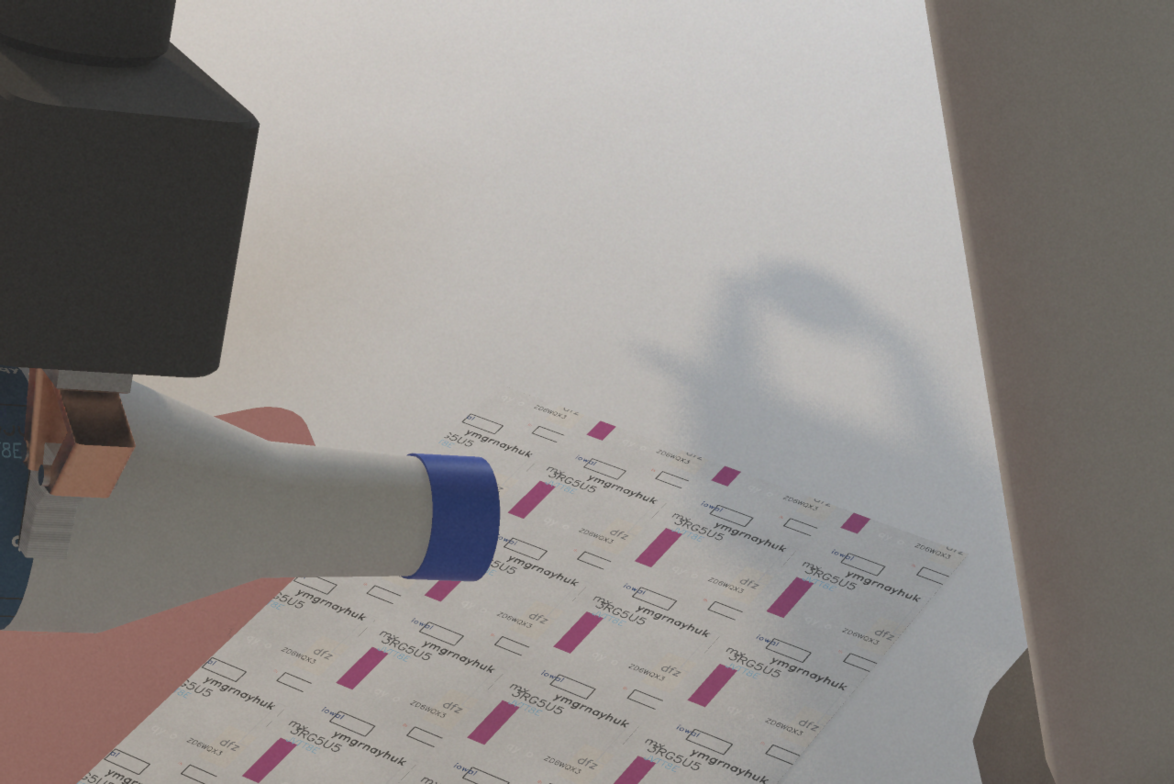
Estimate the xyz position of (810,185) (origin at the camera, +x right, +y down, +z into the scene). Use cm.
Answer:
(9.7, -8.9, 151.6)

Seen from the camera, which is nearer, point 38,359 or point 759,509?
point 38,359

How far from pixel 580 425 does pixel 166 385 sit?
17.0 cm

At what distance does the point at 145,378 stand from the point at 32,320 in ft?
2.296

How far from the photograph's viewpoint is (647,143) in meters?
1.546

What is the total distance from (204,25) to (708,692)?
52.3cm

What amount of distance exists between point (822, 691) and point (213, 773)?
0.219 m

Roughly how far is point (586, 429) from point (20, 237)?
0.681m

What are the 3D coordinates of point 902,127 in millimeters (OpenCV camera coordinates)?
(141, -118, 1553)

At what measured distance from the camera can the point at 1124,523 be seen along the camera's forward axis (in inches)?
33.81

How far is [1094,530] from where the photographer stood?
33.94 inches

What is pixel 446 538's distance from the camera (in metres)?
0.819

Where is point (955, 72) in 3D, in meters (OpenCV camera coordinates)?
(0.083, -0.072, 0.791)

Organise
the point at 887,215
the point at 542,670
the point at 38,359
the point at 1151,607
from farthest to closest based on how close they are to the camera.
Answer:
the point at 887,215
the point at 542,670
the point at 1151,607
the point at 38,359

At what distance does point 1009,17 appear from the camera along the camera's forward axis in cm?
76.7

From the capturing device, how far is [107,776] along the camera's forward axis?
48.19 inches

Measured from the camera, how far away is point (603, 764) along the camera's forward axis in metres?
1.224

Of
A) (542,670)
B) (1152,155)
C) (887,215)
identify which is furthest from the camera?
(887,215)

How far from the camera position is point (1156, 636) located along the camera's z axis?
2.898 ft

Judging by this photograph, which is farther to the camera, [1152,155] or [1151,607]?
[1151,607]

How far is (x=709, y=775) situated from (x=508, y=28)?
0.515 m

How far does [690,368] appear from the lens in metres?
1.411
